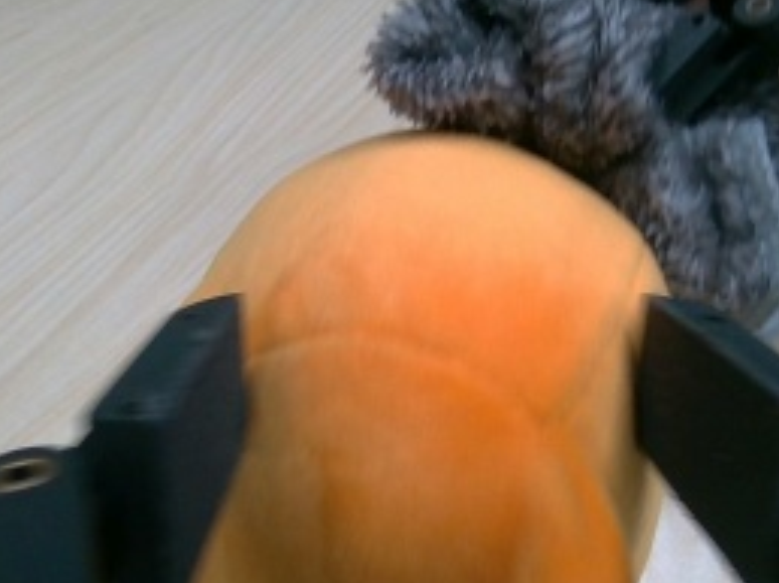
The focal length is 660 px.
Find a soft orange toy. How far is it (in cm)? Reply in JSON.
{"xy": [433, 527], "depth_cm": 7.9}
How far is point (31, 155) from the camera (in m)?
0.311
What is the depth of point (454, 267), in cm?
9.0
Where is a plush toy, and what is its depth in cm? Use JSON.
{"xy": [514, 46], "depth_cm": 13.0}
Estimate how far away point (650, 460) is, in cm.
9.7
